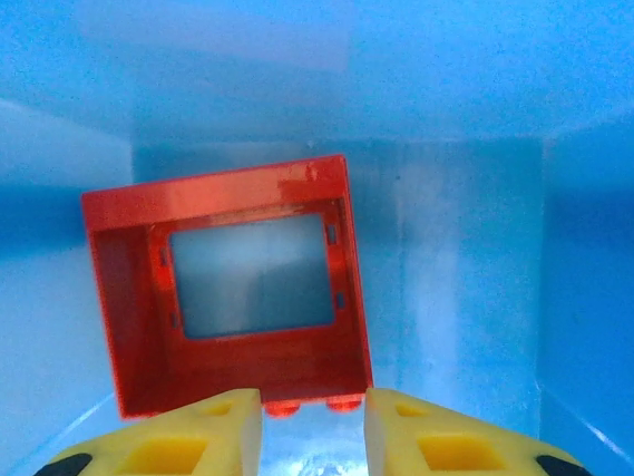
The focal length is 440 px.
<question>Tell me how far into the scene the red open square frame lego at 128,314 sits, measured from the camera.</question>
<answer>0.116 metres</answer>
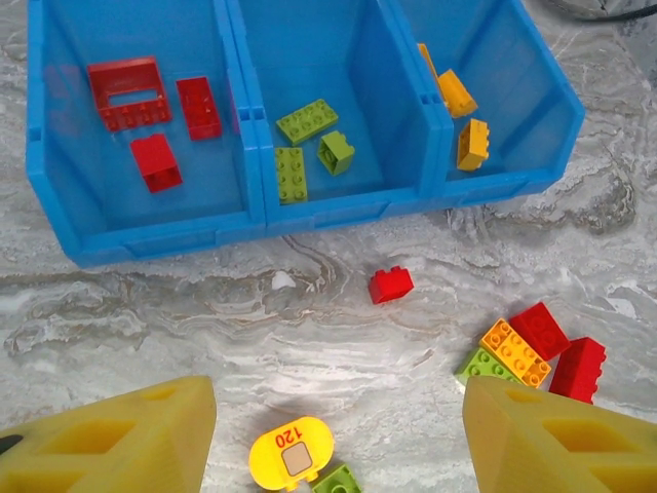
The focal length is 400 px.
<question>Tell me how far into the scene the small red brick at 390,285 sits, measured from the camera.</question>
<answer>0.359 metres</answer>
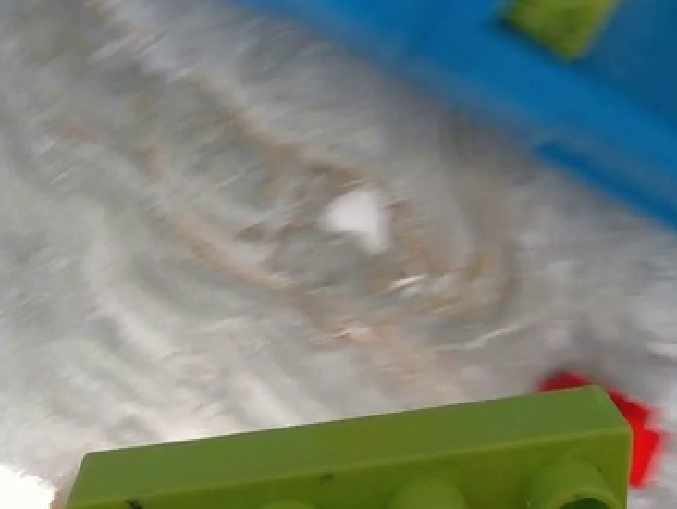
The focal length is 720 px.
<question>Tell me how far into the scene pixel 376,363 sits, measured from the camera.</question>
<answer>0.235 metres</answer>
